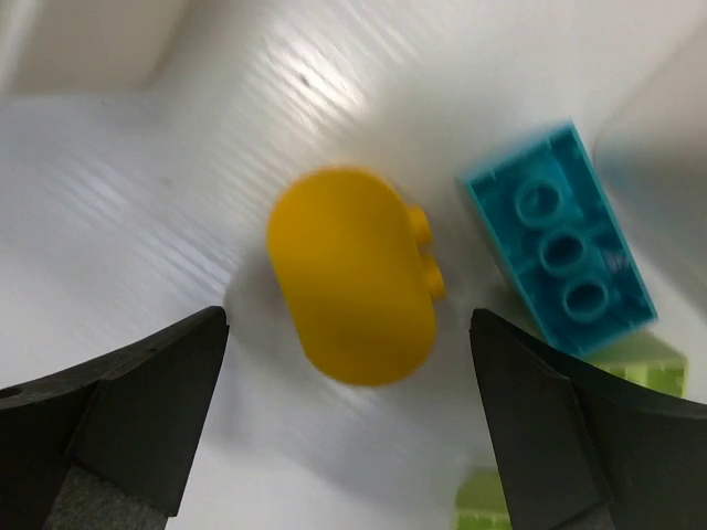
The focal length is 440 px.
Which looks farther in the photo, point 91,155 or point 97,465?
point 91,155

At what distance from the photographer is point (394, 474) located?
169mm

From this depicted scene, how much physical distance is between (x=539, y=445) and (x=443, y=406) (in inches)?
2.87

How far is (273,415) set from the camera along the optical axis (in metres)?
0.164

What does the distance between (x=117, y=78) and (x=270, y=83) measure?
42 millimetres

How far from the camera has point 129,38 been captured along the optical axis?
0.345 ft

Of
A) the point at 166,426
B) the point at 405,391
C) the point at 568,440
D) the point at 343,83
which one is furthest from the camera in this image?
the point at 405,391

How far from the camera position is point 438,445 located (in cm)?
16.4

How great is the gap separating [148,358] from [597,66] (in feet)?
0.475

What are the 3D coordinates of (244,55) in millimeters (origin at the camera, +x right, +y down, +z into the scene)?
(-36, -62, 130)

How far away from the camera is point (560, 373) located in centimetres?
8.8

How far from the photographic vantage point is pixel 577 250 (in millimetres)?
122

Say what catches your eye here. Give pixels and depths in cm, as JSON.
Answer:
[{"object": "teal lego", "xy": [558, 260], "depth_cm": 12.3}, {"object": "rounded yellow-orange lego", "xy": [351, 289], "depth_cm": 11.7}]

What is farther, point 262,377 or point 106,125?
point 262,377

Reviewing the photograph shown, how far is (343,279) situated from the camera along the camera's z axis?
0.116m

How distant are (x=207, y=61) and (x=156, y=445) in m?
0.108

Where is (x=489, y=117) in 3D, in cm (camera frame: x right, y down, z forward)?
(3.9, -4.4, 13.2)

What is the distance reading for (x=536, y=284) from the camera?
0.412 feet
